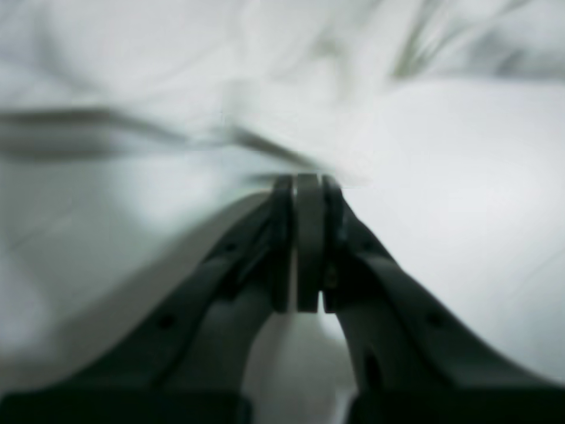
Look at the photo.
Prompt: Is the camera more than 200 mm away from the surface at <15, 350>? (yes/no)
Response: No.

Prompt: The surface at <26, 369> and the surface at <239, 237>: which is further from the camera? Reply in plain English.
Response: The surface at <26, 369>.

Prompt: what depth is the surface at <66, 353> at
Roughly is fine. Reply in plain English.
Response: 108 mm from the camera.

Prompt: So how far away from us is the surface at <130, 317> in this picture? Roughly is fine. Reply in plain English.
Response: 110 mm.

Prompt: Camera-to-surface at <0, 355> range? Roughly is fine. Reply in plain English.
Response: 108 mm.

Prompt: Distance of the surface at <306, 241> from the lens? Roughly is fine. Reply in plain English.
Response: 93 mm or so.

